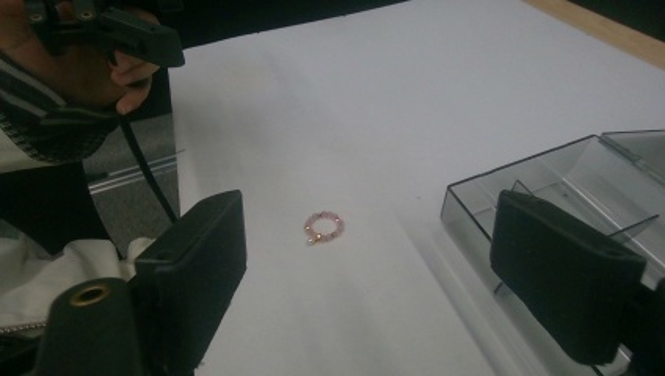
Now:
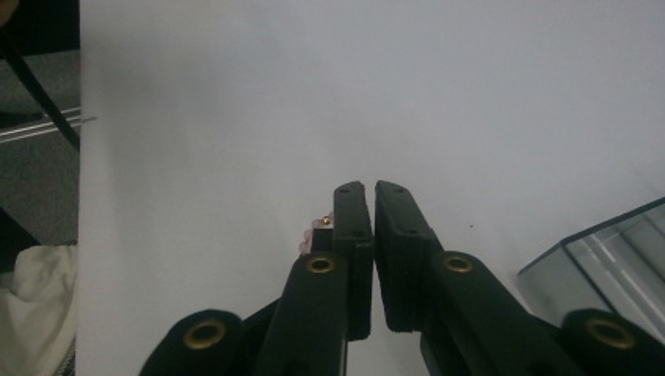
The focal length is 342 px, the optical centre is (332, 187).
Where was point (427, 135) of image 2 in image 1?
[393, 148]
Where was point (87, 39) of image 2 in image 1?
[176, 104]
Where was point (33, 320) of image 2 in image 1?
hidden
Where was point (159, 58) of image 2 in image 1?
[220, 113]
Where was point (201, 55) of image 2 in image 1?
[247, 109]
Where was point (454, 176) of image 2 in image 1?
[409, 170]
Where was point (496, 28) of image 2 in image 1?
[448, 77]
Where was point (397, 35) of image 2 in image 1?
[377, 87]
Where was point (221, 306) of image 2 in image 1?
[264, 244]
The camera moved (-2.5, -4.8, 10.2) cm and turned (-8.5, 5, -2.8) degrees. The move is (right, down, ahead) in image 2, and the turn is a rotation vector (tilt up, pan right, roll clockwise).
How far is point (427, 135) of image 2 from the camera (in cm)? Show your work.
Same point in image 1: (393, 148)
Lens distortion: small
Without the rotation = (393, 148) rotated by (8.5, -5, 2.8) degrees = (367, 99)
Shift in x = 367 - 427 = -60 px
Pixels from centre = 367 - 332 = 35 px
Depth = (focal length * move right - pixels from centre * move ahead) / shift = (342 * (-2.5) - 35 * 10.2) / (-60) = (-855 - 357) / (-60) = -1212 / (-60) = 20.2 cm
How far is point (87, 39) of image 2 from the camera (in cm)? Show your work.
Same point in image 1: (176, 104)
Lens distortion: small
Without the rotation = (176, 104) rotated by (8.5, -5, 2.8) degrees = (135, 33)
Shift in x = 135 - 87 = 48 px
Pixels from centre = 135 - 332 = -197 px
Depth = (focal length * move right - pixels from centre * move ahead) / shift = (342 * (-2.5) - (-197) * 10.2) / 48 = (-855 - (-2009.4)) / 48 = 1154.4 / 48 = 24.1 cm
